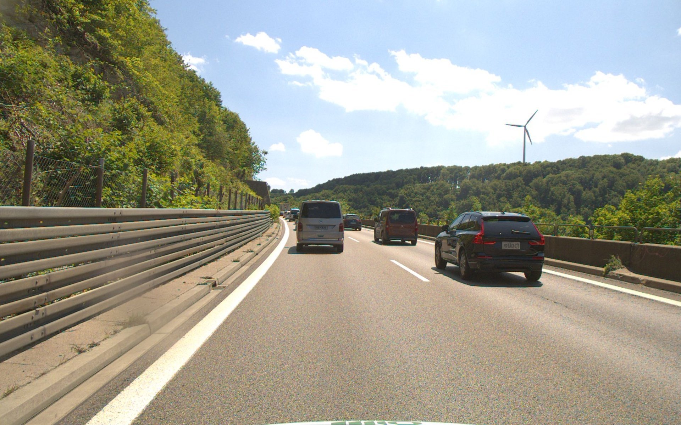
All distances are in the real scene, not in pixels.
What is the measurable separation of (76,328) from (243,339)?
1.91 meters

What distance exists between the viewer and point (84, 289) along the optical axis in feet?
22.5

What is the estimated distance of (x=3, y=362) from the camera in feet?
16.9

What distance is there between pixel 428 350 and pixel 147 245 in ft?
16.9

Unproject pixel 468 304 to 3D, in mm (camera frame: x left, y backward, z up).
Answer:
(-2118, -9893, -1571)

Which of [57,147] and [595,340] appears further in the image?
[57,147]

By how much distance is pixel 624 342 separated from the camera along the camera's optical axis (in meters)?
7.11

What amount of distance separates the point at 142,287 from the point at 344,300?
3448 mm

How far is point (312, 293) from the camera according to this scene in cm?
1095

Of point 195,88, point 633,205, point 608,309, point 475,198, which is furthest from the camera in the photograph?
point 195,88

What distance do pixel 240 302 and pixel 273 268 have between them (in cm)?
576

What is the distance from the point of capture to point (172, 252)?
11304mm

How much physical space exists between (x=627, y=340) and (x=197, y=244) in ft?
31.4

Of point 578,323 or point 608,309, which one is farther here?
point 608,309

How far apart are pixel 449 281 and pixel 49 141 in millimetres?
9262

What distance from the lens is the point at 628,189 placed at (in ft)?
86.2

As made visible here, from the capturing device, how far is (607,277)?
47.1 ft

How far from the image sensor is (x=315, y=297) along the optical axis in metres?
10.4

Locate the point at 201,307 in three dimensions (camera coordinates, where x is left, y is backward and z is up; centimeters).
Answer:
(231, -916, -150)

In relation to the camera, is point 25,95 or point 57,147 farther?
point 25,95

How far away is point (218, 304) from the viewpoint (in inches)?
374

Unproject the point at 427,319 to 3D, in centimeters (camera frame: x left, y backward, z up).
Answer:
(-117, -825, -152)

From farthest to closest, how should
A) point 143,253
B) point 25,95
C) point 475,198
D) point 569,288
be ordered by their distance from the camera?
point 475,198 > point 25,95 > point 569,288 > point 143,253
